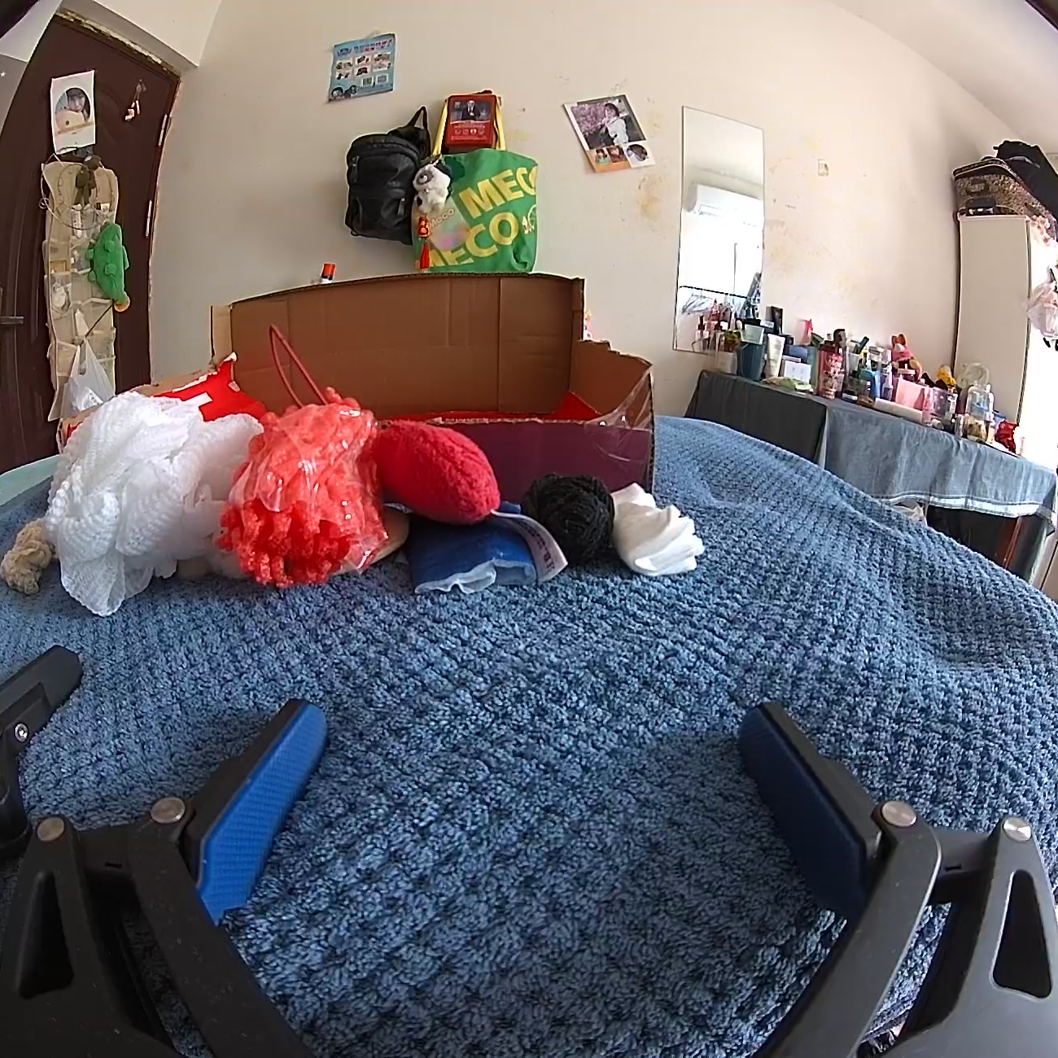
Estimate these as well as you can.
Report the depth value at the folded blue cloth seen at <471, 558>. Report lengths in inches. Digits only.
6.5
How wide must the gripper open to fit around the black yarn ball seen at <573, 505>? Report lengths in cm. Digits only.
2.8
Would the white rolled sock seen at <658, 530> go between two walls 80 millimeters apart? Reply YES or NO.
YES
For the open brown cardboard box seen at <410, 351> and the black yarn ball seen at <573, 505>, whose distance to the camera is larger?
open brown cardboard box
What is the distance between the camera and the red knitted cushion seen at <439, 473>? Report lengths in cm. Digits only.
15.9
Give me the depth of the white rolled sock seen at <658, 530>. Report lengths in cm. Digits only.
17.6
